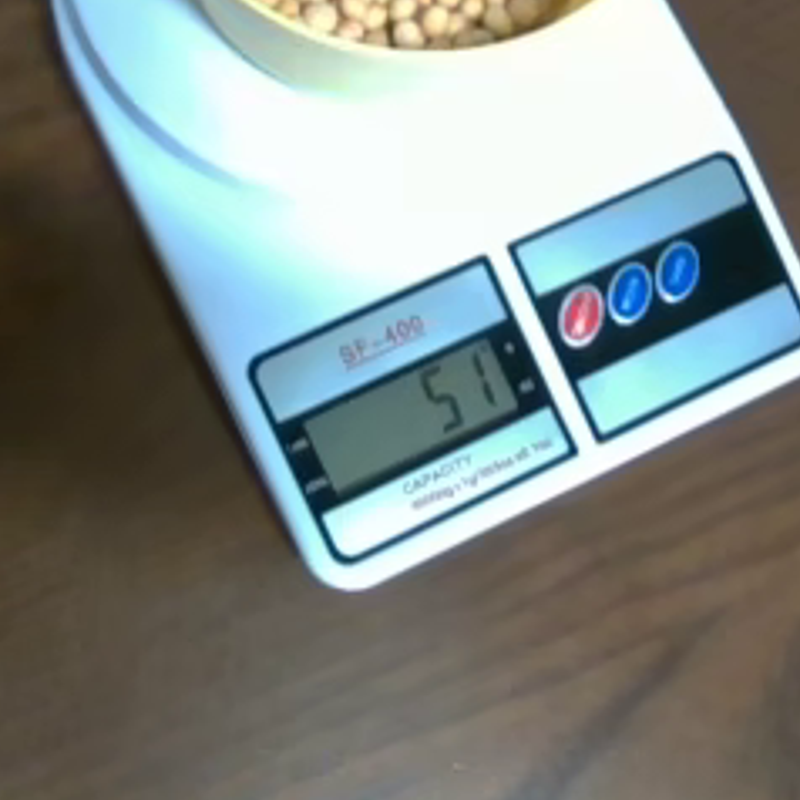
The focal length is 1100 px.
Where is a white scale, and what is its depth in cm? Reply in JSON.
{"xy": [485, 273], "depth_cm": 27.4}
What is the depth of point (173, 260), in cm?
26.7
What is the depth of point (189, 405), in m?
0.284
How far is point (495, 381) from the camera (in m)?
0.272
